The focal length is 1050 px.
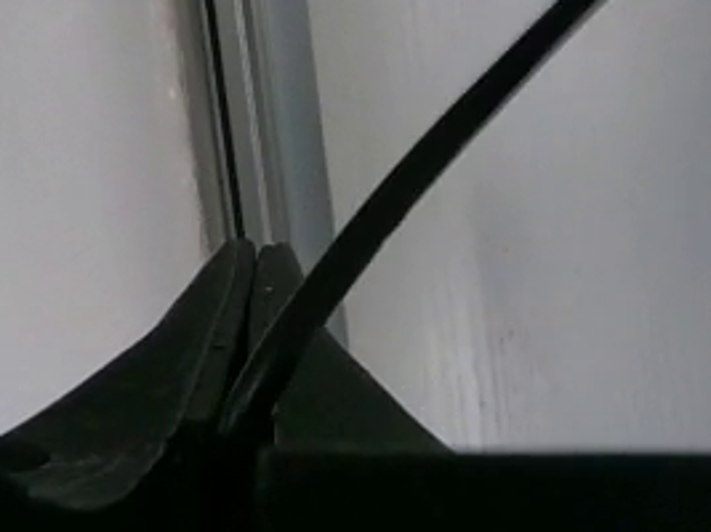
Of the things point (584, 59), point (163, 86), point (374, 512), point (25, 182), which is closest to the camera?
point (374, 512)

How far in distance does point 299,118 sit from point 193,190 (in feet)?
0.143

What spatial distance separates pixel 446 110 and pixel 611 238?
0.057 metres

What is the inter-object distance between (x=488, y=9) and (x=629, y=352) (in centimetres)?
10.1

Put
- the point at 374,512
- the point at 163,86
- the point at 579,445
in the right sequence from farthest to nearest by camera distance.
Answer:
the point at 163,86, the point at 579,445, the point at 374,512

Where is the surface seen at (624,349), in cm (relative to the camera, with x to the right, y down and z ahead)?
(7.2, 2.2, 29.2)

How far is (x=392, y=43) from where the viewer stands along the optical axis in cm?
29.8

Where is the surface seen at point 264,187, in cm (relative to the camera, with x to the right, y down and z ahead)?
(-2.9, -2.5, 32.7)

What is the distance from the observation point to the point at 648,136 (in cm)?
27.5

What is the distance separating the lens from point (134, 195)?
13.50 inches

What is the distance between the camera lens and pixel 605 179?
282mm

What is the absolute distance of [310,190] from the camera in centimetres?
32.2

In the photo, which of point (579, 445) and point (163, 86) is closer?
point (579, 445)

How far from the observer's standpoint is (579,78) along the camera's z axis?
278mm

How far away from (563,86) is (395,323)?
0.088 m

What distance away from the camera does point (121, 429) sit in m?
0.082

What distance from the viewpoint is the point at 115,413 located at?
85 millimetres

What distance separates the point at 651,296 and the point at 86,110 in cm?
18.8

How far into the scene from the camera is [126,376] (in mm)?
94

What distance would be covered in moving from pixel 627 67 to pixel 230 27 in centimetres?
12.2

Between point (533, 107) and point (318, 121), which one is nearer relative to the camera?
point (533, 107)

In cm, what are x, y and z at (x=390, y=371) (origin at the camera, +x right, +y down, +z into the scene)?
(1.0, 3.1, 32.5)

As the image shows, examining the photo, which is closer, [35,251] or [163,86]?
[163,86]
